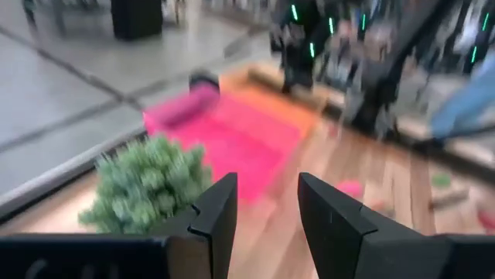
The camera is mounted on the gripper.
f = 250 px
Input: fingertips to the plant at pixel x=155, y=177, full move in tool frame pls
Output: 10.2 cm left, then 6.2 cm down, then 12.2 cm forward
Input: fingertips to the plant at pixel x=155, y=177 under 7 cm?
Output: Nope
